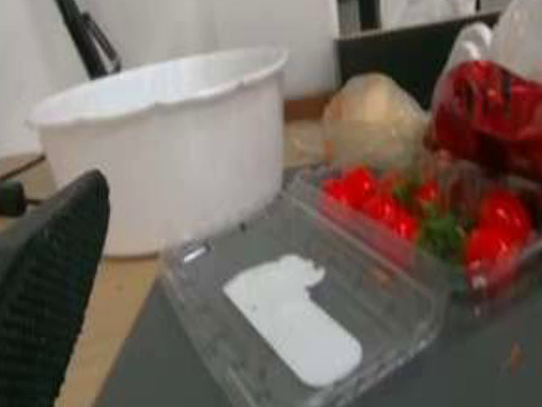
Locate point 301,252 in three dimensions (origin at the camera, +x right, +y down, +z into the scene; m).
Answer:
(0.023, 0.025, 0.419)

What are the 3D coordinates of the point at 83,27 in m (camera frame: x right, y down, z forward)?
(-0.217, -0.155, 0.713)

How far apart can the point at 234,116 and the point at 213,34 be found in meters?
0.370

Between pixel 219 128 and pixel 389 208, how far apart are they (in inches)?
5.64

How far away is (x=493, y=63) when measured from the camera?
0.423 metres

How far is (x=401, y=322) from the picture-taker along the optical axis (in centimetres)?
33.2

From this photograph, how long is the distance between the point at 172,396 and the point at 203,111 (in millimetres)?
177

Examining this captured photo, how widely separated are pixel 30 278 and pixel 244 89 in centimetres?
37.8

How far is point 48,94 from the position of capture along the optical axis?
87.2 centimetres

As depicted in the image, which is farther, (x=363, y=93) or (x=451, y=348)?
(x=363, y=93)

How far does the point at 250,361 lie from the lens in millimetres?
339

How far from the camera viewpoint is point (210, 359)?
1.131ft

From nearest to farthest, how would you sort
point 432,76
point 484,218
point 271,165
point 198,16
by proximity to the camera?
point 484,218 < point 271,165 < point 432,76 < point 198,16

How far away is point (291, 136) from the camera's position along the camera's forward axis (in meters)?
0.746

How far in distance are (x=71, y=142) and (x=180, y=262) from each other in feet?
0.356

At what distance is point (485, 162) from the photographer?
15.20 inches

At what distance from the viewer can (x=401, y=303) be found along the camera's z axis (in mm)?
342

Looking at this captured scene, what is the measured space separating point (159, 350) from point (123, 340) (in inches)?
1.46

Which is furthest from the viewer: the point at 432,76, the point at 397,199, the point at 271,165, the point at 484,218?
the point at 432,76

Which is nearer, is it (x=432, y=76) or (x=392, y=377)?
(x=392, y=377)

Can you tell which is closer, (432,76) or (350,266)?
(350,266)

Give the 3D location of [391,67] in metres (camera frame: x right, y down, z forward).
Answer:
(0.146, -0.121, 0.708)

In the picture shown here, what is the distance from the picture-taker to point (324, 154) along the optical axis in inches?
23.07
